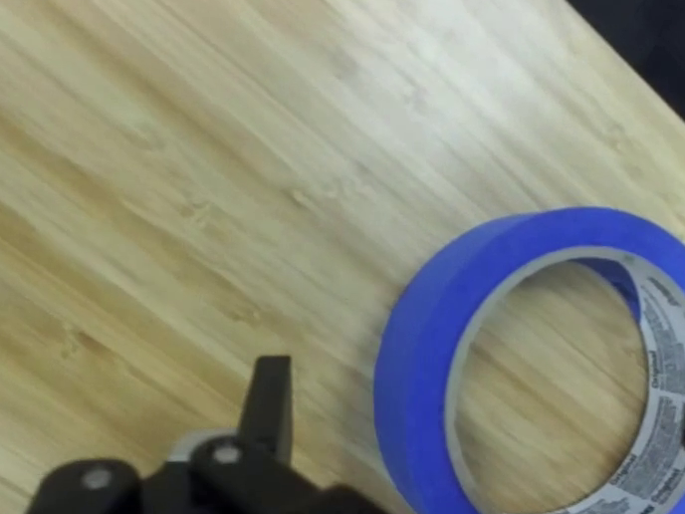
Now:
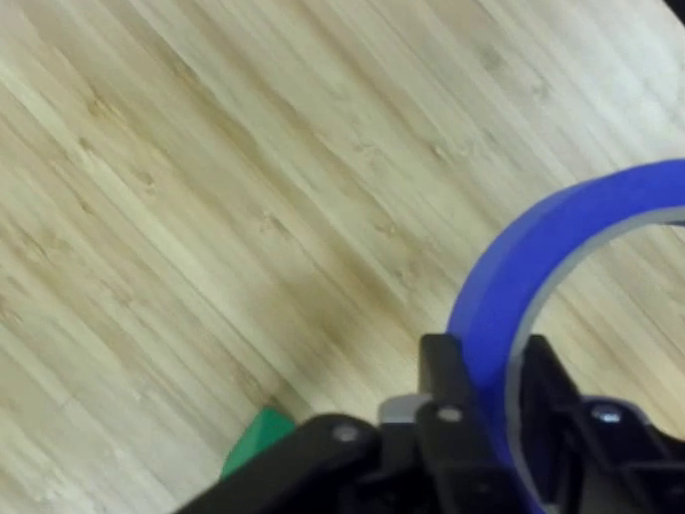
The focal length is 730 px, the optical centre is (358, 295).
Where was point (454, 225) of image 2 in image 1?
[336, 292]
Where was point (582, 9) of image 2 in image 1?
out of view
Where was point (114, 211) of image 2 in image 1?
out of view
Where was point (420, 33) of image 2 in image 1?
[243, 41]
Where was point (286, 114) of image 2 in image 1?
[69, 179]
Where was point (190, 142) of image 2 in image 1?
out of view
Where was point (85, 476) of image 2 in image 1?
out of view
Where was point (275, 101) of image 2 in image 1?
[49, 162]
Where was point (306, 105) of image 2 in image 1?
[97, 161]
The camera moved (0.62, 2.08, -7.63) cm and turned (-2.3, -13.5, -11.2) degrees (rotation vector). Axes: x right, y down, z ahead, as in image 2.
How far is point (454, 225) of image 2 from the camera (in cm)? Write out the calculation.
In image 1: (336, 292)
Lens distortion: small
Corrected for the turn = (336, 292) rotated by (2.3, 13.5, 11.2) degrees = (513, 275)
Disparity in x = 513 - 454 = 59 px
Pixels from centre = 513 - 358 = 155 px
Depth = (focal length * move right - pixels from centre * move ahead) / disparity = (730 * 0.62 - 155 * (-7.63)) / 59 = (452.6 - (-1182.65)) / 59 = 1635.25 / 59 = 27.7 cm
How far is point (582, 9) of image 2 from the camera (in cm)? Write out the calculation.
In image 1: out of view, so can't triangulate
Depth by eye: about 26.4 cm
